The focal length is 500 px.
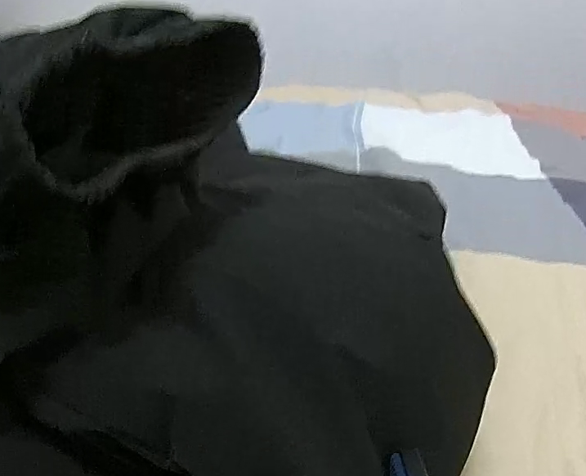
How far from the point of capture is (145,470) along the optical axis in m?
0.106

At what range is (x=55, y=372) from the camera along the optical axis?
110mm

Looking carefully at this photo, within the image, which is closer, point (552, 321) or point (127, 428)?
point (127, 428)

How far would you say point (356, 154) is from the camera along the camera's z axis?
47.9 cm

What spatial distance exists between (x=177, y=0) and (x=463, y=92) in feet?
3.107

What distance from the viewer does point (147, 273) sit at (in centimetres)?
13.4

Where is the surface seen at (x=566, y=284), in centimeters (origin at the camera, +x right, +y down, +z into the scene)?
(17.5, 2.4, 28.8)

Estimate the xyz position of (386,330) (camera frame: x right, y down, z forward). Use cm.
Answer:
(2.6, 2.5, 13.6)

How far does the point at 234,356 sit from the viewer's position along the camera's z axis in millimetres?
115

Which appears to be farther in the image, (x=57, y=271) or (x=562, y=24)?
(x=562, y=24)

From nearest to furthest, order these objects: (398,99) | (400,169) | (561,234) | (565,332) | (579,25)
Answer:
(565,332), (561,234), (400,169), (398,99), (579,25)

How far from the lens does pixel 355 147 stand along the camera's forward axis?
495 mm

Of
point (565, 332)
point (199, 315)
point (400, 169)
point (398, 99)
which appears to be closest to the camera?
point (199, 315)

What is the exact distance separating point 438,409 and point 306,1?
151.7 centimetres

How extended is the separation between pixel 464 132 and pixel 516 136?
0.061 meters

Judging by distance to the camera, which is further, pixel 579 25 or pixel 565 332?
pixel 579 25

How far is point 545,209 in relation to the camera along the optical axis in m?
0.375

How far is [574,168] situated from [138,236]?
0.455m

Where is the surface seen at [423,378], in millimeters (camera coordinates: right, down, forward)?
(37, 38, 133)

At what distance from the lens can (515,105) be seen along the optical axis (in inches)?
24.26

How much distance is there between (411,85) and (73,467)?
1.560 meters

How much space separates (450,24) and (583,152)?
42.55 inches

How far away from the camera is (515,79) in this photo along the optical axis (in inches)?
56.45
